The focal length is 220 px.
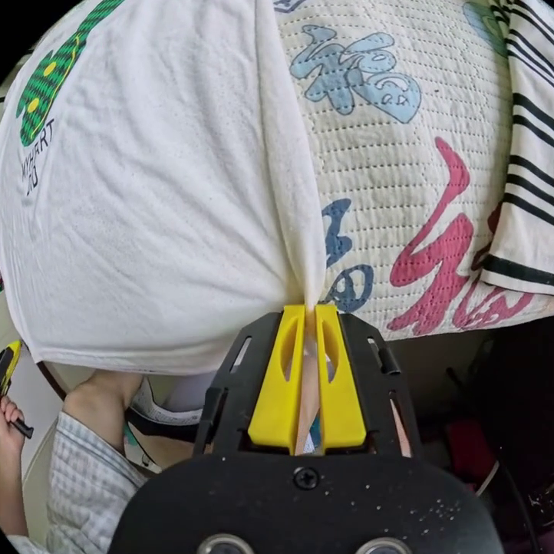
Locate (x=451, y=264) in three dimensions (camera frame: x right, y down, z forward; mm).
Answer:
(130, -15, 130)

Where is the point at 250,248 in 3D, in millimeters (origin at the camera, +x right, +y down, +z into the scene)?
(-18, -20, 149)

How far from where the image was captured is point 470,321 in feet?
0.477

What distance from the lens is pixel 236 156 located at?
0.130 metres

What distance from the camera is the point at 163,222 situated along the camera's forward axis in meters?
0.147

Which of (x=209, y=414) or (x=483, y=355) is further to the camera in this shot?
(x=483, y=355)

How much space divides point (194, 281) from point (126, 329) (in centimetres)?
10.5

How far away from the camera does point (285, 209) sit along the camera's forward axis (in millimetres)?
133

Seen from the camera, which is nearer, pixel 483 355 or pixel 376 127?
pixel 376 127

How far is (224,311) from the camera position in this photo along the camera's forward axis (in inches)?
6.54

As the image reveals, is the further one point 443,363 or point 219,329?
point 443,363

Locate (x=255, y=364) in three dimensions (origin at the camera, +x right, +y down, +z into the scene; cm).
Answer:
(-0.9, 3.4, 8.1)

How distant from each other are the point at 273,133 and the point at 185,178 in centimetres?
6.4

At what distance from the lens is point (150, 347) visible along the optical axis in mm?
191

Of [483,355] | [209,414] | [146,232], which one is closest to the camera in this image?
[209,414]

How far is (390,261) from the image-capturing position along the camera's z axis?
0.138 m

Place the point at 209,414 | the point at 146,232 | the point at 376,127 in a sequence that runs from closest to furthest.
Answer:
the point at 209,414
the point at 376,127
the point at 146,232

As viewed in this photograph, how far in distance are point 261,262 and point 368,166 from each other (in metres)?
0.095

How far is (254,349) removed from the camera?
0.089 metres

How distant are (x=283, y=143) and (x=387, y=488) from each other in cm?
16.1

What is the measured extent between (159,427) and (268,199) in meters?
0.470

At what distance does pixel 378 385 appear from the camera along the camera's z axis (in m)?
0.064
